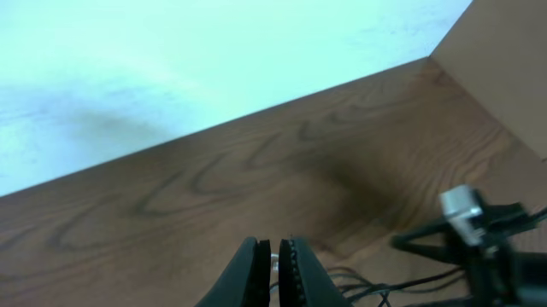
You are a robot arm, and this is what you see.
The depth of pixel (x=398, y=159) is 603 millimetres.
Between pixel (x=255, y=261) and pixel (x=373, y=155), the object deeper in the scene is pixel (x=373, y=155).
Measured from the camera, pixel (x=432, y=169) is 610 millimetres away.
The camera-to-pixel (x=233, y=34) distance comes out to 395 millimetres.
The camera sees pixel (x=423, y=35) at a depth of 723 millimetres.
